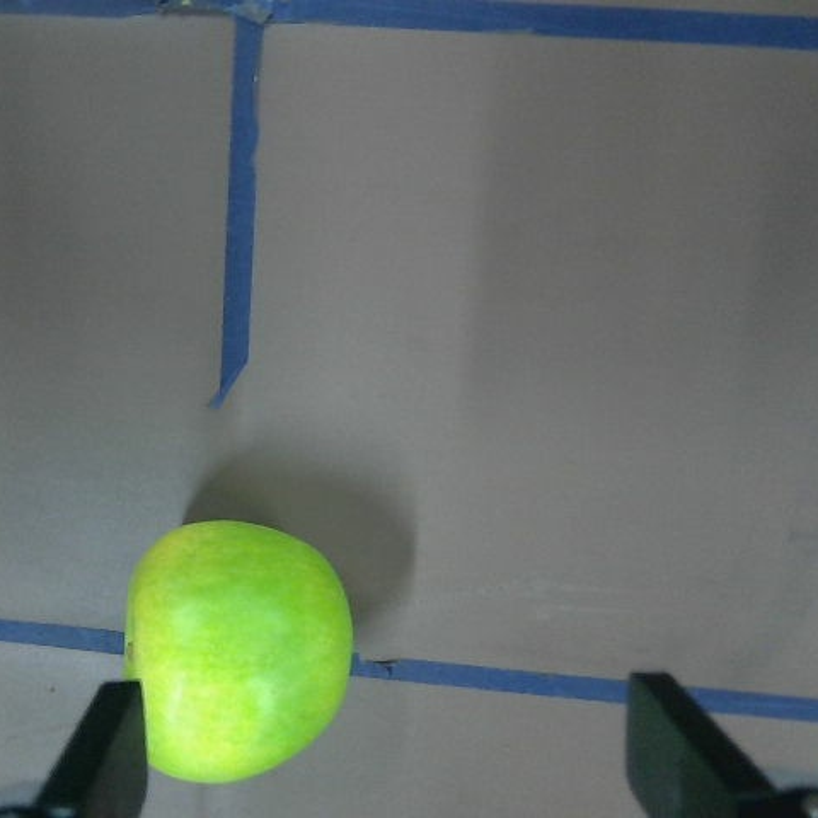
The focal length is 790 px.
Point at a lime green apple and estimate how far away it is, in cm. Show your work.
Position in the image: (237, 617)
Edge pixels: (238, 522), (238, 779)
Size in pixels = 779 - 522 = 257 px
Real size ≈ 7.7 cm
Depth = focal length × real size / size in pixels = 790 × 7.7 / 257 = 23.7 cm
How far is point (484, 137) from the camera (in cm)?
23.7
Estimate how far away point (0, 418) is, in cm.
27.3
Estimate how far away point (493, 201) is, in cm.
24.1
